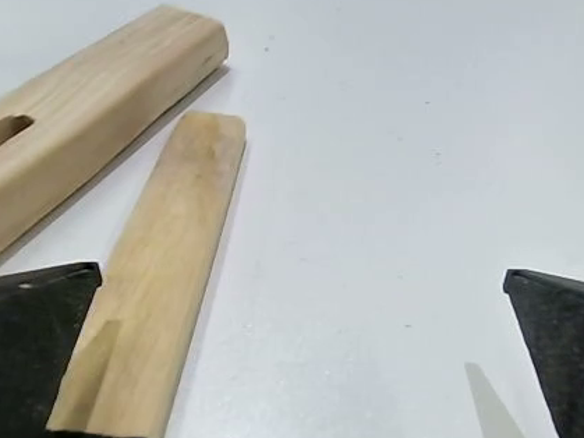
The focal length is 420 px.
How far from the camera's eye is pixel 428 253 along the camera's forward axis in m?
0.136

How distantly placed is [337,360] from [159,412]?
0.146ft

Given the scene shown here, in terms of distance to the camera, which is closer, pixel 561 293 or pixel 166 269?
pixel 561 293

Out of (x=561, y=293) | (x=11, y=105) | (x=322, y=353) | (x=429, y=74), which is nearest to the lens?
(x=561, y=293)

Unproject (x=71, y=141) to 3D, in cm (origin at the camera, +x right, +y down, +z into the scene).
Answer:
(-6.7, -2.3, 13.3)

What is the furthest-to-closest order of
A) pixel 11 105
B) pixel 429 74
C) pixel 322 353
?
1. pixel 429 74
2. pixel 11 105
3. pixel 322 353

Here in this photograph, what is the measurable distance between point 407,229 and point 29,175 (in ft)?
0.379

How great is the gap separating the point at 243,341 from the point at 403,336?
0.044 metres

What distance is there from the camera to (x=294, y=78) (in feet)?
0.668

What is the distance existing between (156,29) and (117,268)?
0.378 ft

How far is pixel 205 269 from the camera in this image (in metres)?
0.118

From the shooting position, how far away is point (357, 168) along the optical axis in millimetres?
162

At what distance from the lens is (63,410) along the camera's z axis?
89 mm

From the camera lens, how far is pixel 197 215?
0.128 meters

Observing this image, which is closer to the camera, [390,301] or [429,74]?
[390,301]

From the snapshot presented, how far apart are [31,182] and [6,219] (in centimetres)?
1.2

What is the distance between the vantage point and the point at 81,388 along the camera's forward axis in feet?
0.303

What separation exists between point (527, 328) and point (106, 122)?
0.135 meters

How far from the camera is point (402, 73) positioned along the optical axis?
0.702ft

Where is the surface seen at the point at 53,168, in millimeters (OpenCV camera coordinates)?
(-70, -15, 129)

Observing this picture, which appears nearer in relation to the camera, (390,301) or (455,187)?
(390,301)

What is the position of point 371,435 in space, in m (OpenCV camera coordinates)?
(0.018, 0.050, 0.095)

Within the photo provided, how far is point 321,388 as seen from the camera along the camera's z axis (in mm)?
102
